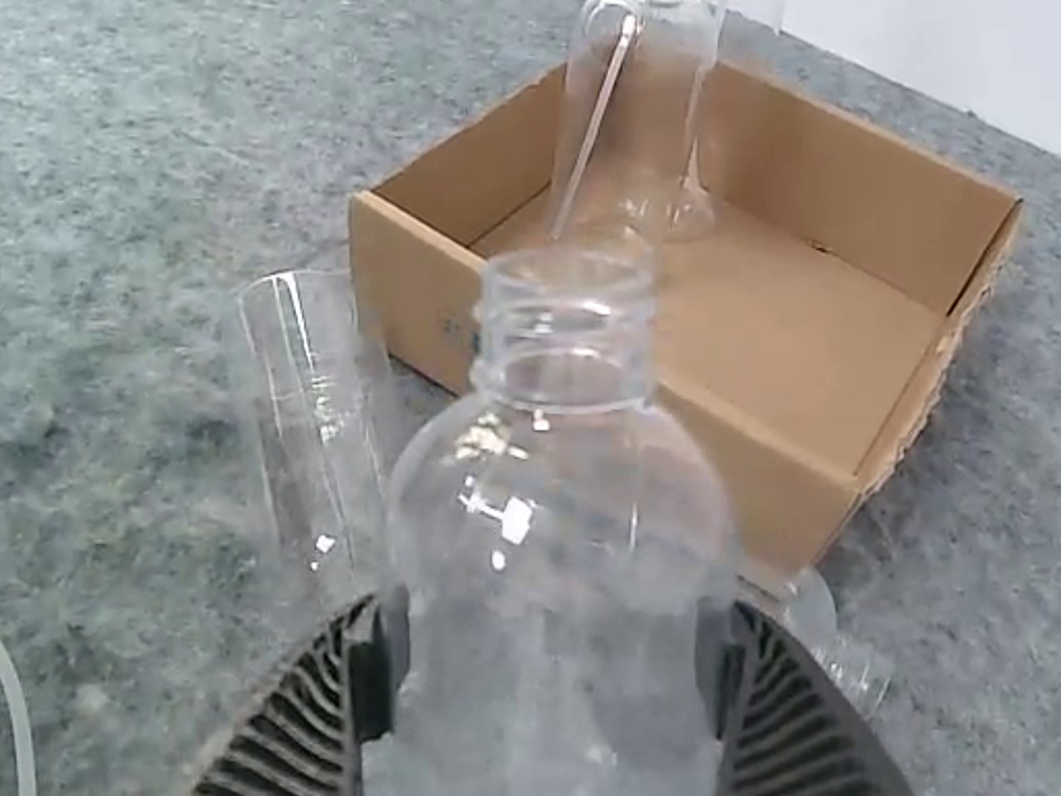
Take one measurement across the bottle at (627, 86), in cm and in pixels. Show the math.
Physical span ≈ 4.2 cm
Edges: (564, 78), (698, 95)
Span in pixels = √((698 - 564)² + (95 - 78)²) = 135 px
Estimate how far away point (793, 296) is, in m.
0.34
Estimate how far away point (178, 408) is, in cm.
26.4
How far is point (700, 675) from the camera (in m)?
0.12
